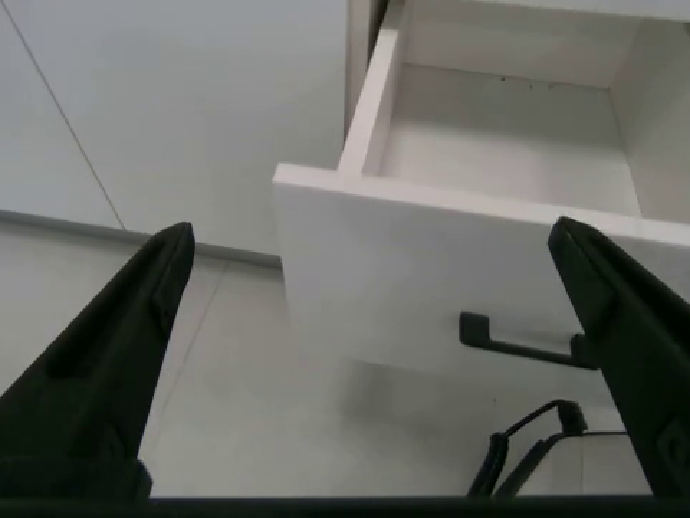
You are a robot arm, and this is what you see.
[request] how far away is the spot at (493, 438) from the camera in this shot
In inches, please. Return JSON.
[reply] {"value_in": 27.5}
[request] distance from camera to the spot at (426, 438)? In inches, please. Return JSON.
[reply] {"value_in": 28.0}
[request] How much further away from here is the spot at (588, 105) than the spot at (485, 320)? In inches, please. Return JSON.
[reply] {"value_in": 10.6}
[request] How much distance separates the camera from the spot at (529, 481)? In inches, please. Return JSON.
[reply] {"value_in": 26.5}
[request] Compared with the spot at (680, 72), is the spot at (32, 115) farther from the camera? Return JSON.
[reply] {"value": true}
